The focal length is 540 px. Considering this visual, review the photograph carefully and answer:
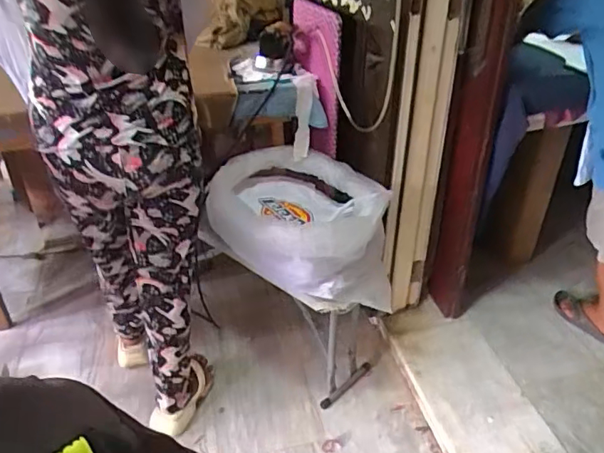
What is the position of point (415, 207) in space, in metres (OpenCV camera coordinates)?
(0.354, -0.059, 1.680)

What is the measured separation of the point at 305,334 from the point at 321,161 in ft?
2.099

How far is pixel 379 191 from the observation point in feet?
4.658

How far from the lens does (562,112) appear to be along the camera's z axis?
1476mm

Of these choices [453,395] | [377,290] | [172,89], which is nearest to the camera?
[172,89]

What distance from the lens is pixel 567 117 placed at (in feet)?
4.945

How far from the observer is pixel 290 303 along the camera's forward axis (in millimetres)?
1886

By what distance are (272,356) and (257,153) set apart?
76.4 cm

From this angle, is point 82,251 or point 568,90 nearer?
point 568,90

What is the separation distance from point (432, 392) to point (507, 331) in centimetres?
38.4

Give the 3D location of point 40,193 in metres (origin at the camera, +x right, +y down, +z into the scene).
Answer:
(-1.065, -0.135, 2.193)

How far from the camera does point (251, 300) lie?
1.943 meters

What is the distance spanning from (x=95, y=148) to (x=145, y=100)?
0.464 ft

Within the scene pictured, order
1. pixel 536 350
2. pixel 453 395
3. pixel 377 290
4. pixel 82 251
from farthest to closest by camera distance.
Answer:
pixel 82 251
pixel 536 350
pixel 453 395
pixel 377 290

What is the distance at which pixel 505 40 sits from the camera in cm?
144.5

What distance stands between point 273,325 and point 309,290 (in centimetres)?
57.1

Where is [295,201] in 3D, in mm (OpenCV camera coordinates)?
(-19, -75, 1649)

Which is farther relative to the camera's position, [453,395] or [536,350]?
[536,350]

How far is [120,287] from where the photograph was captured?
1522mm

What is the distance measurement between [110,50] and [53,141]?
245mm

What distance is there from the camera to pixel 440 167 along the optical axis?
166.4cm

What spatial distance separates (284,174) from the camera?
1661 mm

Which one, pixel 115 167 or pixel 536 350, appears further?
pixel 536 350
